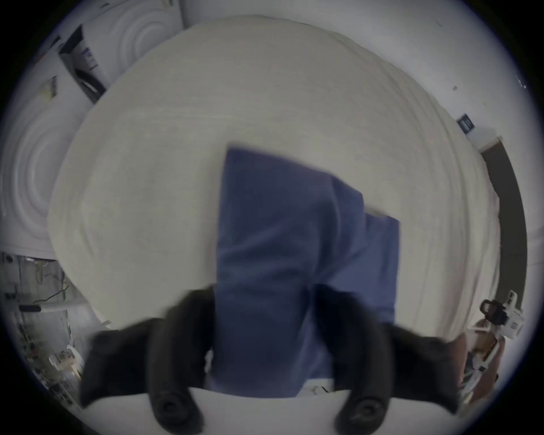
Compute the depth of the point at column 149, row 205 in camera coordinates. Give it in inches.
6.0 inches
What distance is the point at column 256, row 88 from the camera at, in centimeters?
20.2 centimeters
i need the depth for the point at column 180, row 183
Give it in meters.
0.162 meters
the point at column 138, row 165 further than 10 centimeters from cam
yes
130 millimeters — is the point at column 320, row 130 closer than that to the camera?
no
